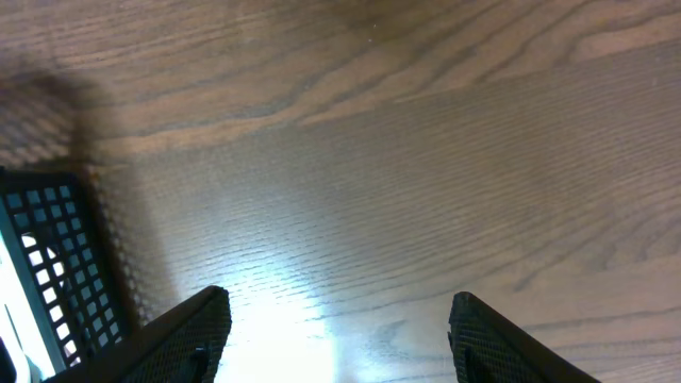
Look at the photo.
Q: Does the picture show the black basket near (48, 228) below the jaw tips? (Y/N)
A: N.
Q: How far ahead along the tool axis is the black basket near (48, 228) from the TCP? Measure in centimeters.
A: 11.9
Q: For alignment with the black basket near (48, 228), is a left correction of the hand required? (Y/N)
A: Y.
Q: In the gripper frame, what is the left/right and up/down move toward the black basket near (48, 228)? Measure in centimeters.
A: 18.9 left, 4.4 down
